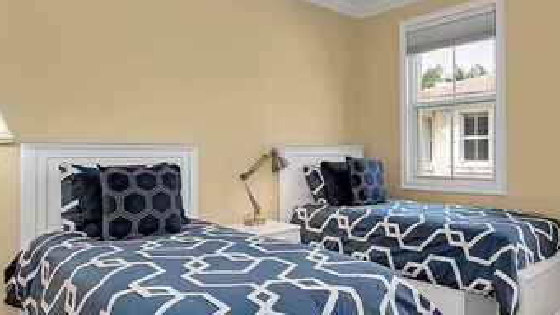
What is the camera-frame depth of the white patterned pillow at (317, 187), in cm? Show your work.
Opposite edges: (310, 164), (322, 204)
Actual span across the line of sight ~ 35.4 cm
Span in pixels = sqrt((322 - 310)**2 + (204 - 164)**2) = 42 px
Focal length ~ 450 px
Depth = focal length * actual span / span in pixels = 450 * 35.4 / 42 = 379.3 cm
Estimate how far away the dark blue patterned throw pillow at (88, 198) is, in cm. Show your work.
Opposite edges: (86, 167), (93, 237)
Actual span across the line of sight ~ 37.4 cm
Span in pixels = sqrt((93 - 86)**2 + (237 - 167)**2) = 70 px
Depth = focal length * actual span / span in pixels = 450 * 37.4 / 70 = 240.4 cm
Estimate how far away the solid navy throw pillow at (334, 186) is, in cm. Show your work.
Opposite edges: (334, 161), (339, 205)
Actual span across the line of sight ~ 36.8 cm
Span in pixels = sqrt((339 - 334)**2 + (205 - 161)**2) = 44 px
Depth = focal length * actual span / span in pixels = 450 * 36.8 / 44 = 376.4 cm
